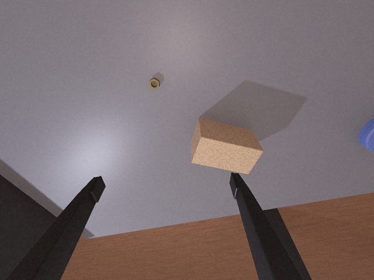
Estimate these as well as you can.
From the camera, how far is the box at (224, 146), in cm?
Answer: about 28.1 cm
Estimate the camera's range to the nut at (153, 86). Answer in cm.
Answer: about 29.0 cm
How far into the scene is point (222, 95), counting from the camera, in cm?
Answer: about 30.4 cm
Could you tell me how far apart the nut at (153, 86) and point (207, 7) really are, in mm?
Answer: about 138 mm
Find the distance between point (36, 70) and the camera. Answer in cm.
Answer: about 28.1 cm
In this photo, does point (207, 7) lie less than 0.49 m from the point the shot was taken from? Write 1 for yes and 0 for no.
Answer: 1
